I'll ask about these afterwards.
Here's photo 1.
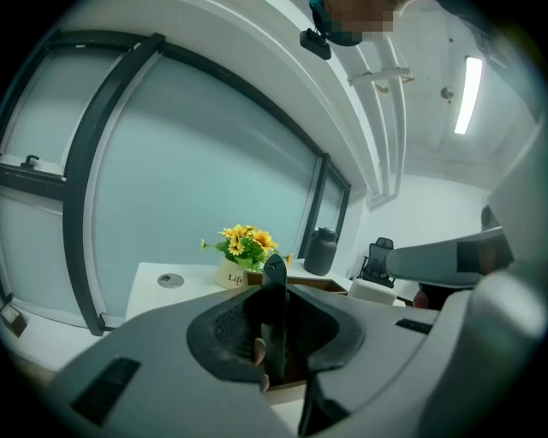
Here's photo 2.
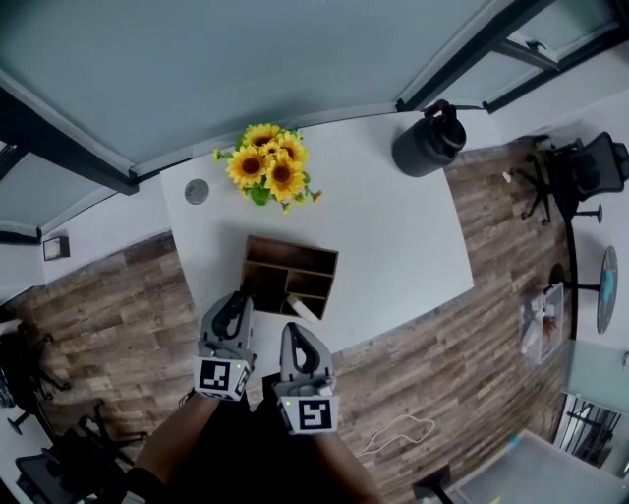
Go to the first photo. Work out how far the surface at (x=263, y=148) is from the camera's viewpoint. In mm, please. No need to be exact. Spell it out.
eight hundred forty-nine millimetres
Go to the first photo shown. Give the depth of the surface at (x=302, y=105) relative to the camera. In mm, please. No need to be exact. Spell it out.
seven hundred ten millimetres
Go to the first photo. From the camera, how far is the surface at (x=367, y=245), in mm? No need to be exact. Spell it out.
two thousand two hundred fifty millimetres
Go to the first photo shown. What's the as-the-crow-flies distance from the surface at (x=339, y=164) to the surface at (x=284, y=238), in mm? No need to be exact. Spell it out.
one thousand eighty-seven millimetres
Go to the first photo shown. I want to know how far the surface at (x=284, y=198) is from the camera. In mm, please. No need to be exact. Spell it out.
one thousand seventy-two millimetres
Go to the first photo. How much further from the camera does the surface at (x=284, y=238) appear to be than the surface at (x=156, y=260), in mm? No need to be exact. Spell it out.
six hundred seventeen millimetres
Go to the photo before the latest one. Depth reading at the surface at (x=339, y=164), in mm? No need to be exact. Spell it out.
one thousand three hundred sixty-four millimetres
